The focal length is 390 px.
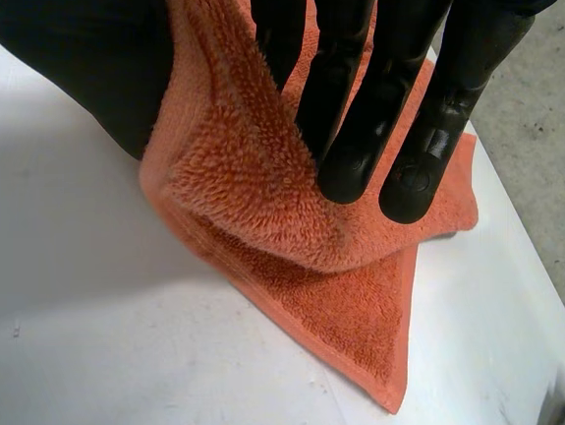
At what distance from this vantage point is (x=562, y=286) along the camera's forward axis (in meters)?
0.565

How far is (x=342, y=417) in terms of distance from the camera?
16.6cm

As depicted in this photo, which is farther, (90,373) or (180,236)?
(180,236)

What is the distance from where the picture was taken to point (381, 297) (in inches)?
8.33

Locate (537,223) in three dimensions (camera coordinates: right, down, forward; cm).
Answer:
(38.4, 1.7, 57.3)

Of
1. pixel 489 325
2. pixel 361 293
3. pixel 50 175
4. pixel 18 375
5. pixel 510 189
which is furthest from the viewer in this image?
pixel 510 189

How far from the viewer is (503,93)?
57.5 centimetres

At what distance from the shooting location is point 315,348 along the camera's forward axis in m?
0.167

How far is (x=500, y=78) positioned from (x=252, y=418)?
2.027 ft

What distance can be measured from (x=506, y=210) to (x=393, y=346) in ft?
1.413

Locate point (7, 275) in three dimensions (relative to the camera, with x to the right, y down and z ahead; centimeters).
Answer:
(-7.5, 1.7, 10.5)

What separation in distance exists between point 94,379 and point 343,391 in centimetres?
10.7

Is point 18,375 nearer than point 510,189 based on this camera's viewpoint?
Yes

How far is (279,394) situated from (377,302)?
8.1 centimetres

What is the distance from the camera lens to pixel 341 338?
179mm

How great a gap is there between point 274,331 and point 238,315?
0.062ft

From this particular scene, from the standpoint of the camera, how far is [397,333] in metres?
0.210

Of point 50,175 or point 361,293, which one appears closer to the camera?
point 50,175

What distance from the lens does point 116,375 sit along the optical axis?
0.113 m

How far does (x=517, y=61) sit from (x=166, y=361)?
637 millimetres

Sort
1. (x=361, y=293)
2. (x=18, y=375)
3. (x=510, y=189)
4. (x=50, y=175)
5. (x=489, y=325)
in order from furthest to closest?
(x=510, y=189)
(x=489, y=325)
(x=361, y=293)
(x=50, y=175)
(x=18, y=375)

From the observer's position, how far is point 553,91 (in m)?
0.536

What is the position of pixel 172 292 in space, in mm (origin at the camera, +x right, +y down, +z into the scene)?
(-38, 28, 135)
